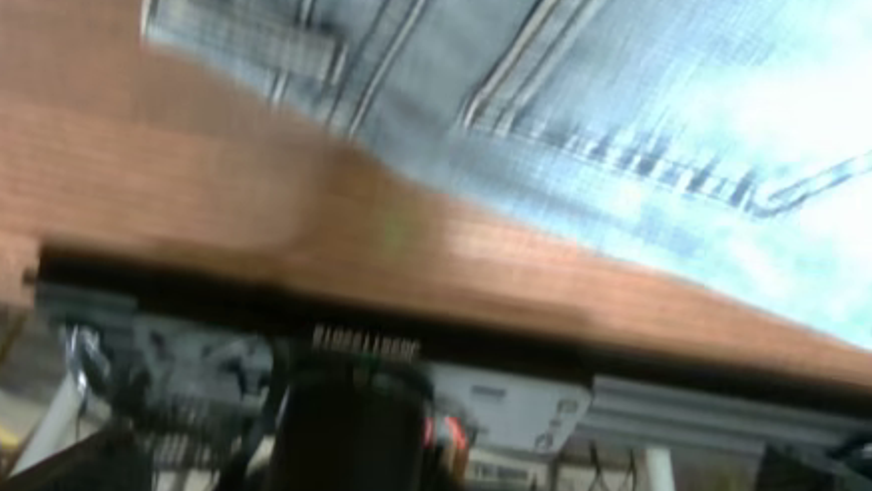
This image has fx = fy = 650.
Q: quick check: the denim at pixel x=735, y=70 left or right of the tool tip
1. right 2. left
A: 1.
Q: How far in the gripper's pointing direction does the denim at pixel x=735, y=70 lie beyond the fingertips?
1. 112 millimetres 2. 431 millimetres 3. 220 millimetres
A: 1.
